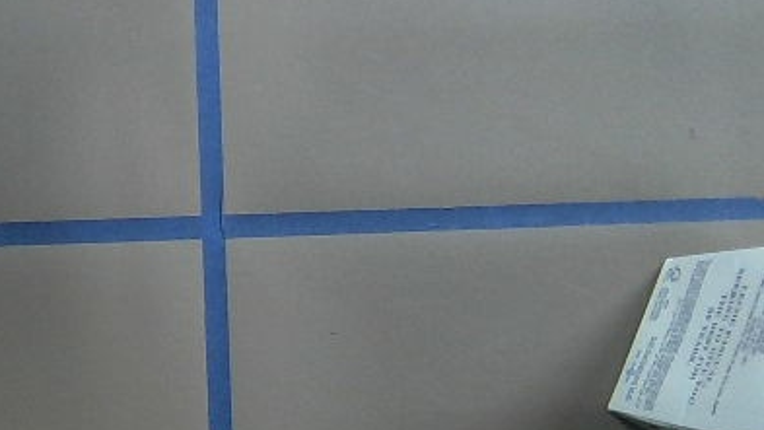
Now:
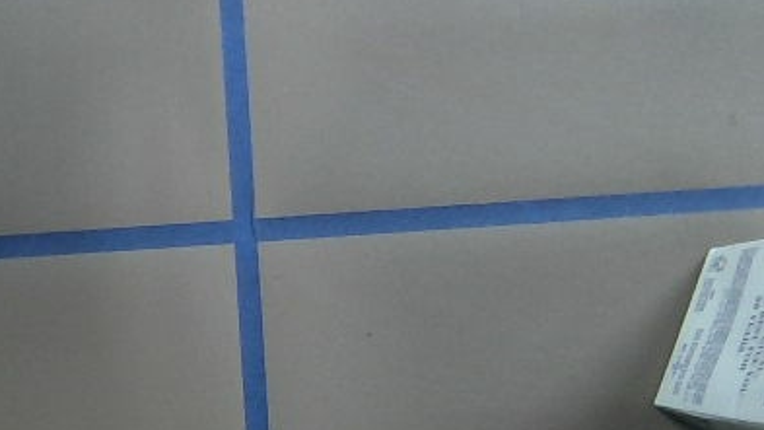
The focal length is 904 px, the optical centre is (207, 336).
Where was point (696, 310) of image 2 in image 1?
[651, 318]
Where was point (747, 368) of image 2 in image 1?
[697, 378]
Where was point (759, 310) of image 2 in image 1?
[710, 321]
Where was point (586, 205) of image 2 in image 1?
[548, 212]
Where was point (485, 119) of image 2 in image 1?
[452, 124]
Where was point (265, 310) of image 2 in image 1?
[231, 306]
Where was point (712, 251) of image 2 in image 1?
[668, 262]
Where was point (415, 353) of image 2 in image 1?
[377, 352]
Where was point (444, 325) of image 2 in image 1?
[406, 326]
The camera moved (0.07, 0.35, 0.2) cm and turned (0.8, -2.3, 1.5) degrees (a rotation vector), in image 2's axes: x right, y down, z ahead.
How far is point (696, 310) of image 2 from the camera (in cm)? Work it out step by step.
In image 1: (651, 318)
Lens distortion: small
Without the rotation = (651, 318) rotated by (-0.8, 2.3, -1.5) degrees = (696, 318)
Parallax in y = 318 - 310 = 8 px, too small to triangulate
Depth by eye: about 37.0 cm
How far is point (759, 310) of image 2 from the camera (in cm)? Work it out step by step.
In image 1: (710, 321)
Lens distortion: small
Without the rotation = (710, 321) rotated by (-0.8, 2.3, -1.5) degrees = (758, 319)
Parallax in y = 319 - 310 = 9 px, too small to triangulate
Depth by eye: about 32.6 cm
